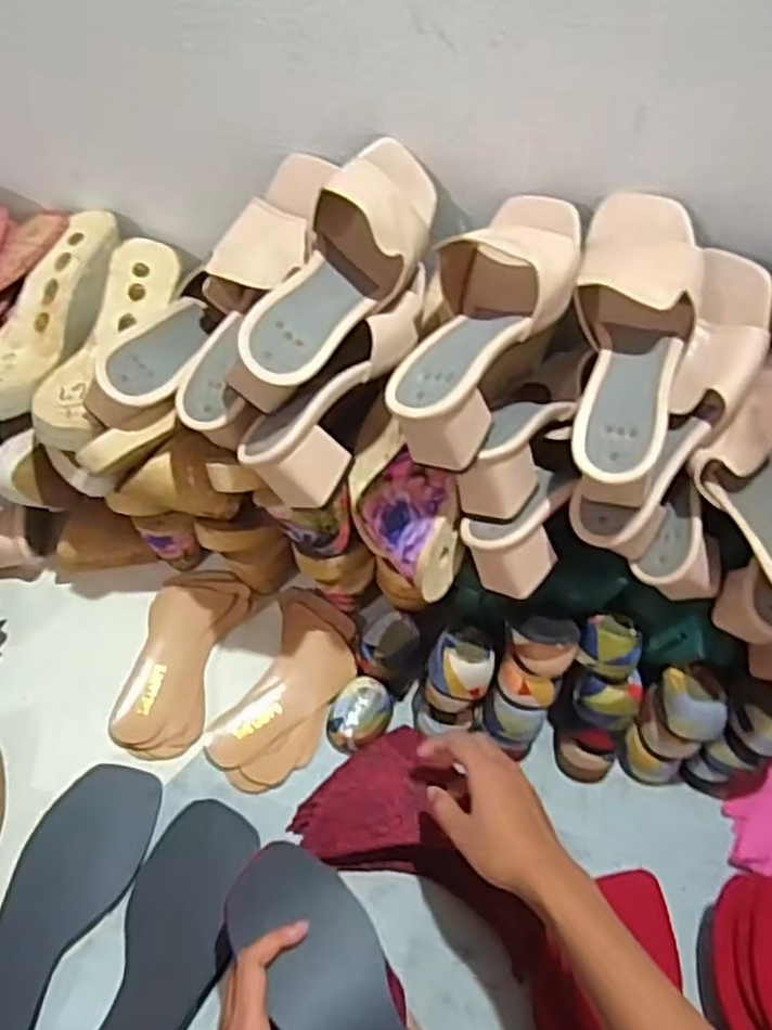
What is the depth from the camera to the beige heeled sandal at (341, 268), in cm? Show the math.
Edges: (414, 155), (261, 412)
Physical size across the view ≈ 21.4 cm
Size in pixels = √((414 − 261)² + (412 − 155)²) = 299 px
Focal length ≈ 760 px
Distance from the camera = focal length × physical size / size in pixels = 760 × 21.4 / 299 = 54.4 cm
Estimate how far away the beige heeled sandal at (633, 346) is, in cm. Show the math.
Edges: (657, 196), (596, 502)
Physical size across the view ≈ 22.5 cm
Size in pixels = √((657 − 596)² + (502 − 196)²) = 312 px
Distance from the camera = focal length × physical size / size in pixels = 760 × 22.5 / 312 = 54.8 cm
